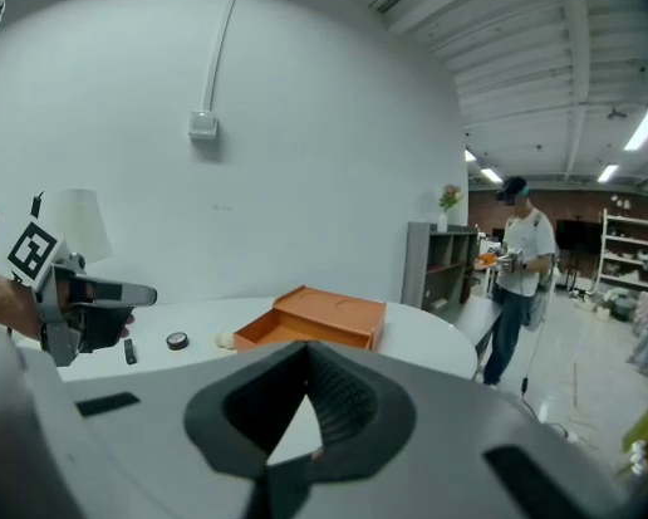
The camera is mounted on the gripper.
What's the range from the camera to the round compact near (177, 339), in centimetres? A rough figure will do. Answer in JSON. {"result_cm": 34}
How much more distant than point (192, 251) is point (402, 273), in centimetres? A rough figure will do. Answer in JSON. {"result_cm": 54}
What is the distance between the camera and point (481, 192), in centimetres? A rough figure will do. Answer in JSON. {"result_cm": 364}
